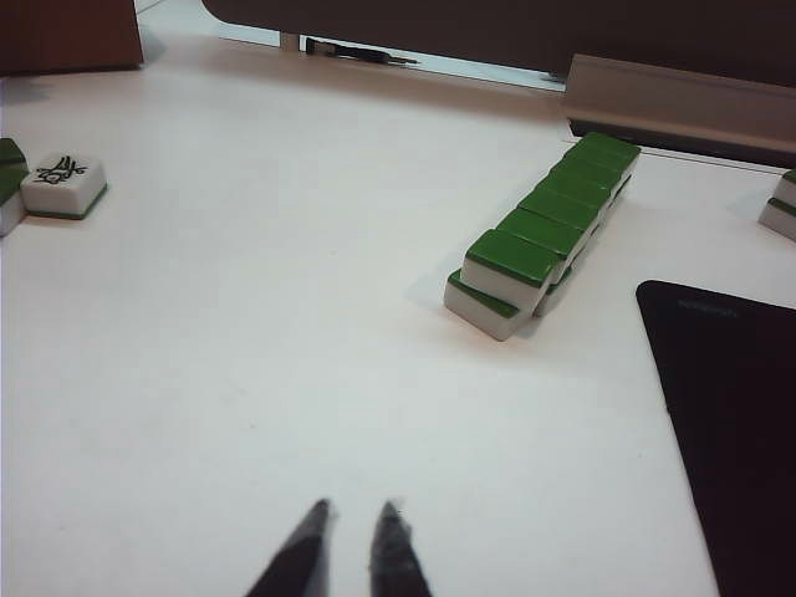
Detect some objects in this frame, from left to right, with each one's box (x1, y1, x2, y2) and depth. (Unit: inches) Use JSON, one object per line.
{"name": "brown box", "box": [0, 0, 143, 76], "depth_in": 19.4}
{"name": "black pen", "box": [306, 37, 418, 65], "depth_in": 26.3}

